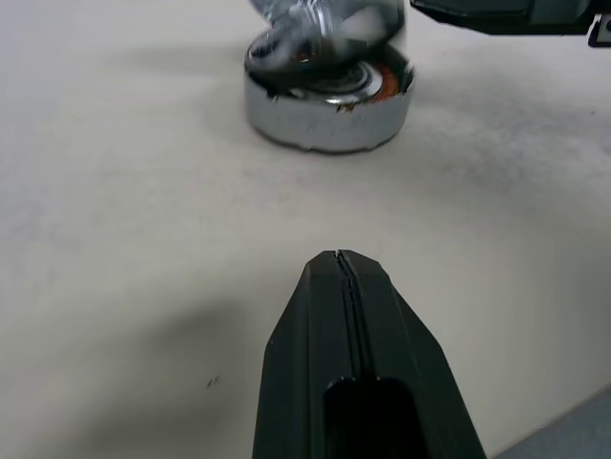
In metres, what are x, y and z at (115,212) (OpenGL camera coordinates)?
(-0.081, 0.008, -0.162)

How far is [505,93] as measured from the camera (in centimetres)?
24.9

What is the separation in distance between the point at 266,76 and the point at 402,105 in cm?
7.0

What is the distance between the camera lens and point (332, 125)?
18.1cm

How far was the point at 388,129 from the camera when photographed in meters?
0.193

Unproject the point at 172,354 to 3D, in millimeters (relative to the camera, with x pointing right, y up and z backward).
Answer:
(-41, -39, -119)

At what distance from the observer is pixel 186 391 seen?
0.111 meters

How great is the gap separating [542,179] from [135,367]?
199 millimetres

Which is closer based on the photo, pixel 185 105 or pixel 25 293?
pixel 25 293

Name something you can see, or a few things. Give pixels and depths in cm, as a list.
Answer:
- motor housing (326, 128): 18.2 cm

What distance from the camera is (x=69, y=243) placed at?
5.87 inches

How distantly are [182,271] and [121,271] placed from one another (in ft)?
0.075

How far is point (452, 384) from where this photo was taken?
2.39 inches

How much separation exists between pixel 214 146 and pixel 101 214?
0.216ft

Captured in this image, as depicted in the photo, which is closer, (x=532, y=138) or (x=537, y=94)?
(x=532, y=138)

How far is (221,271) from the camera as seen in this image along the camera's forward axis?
0.465ft

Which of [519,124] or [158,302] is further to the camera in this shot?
[519,124]

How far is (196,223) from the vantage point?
159 mm
